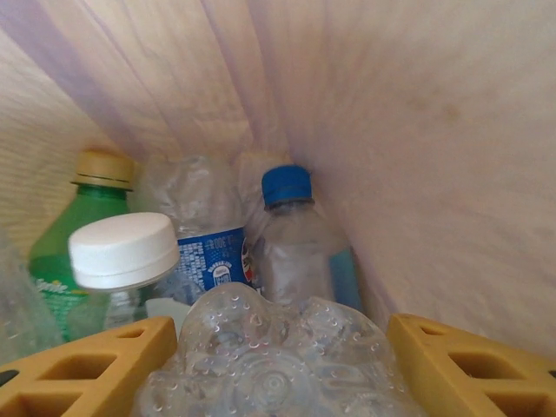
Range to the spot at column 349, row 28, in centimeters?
8.8 cm
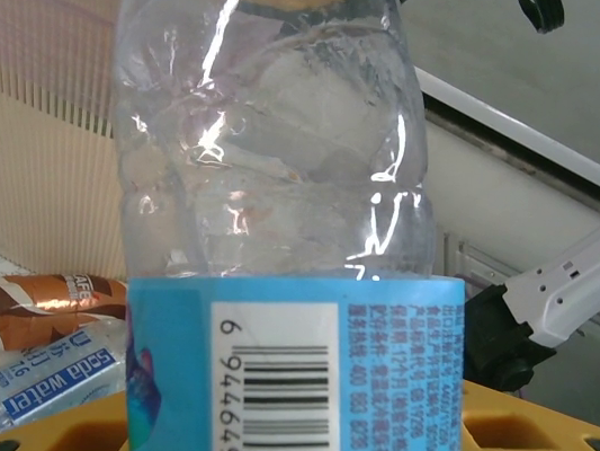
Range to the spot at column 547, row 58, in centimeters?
63.5 cm
